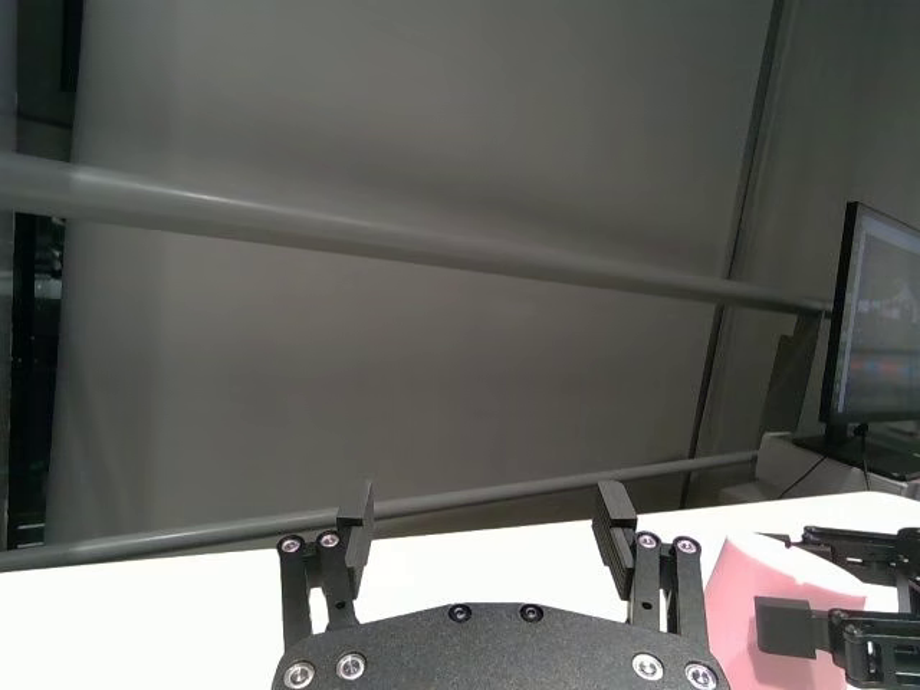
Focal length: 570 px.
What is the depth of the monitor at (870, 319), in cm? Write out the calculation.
Actual size ≈ 37.1 cm
Endpoints: (870, 209), (870, 420)
Apparent size = 420 − 209 = 211 px
Distance from the camera = focal length × actual size / apparent size = 570 × 37.1 / 211 = 100.2 cm
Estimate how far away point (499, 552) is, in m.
0.426
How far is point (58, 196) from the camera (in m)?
0.452
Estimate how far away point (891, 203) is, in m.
1.827
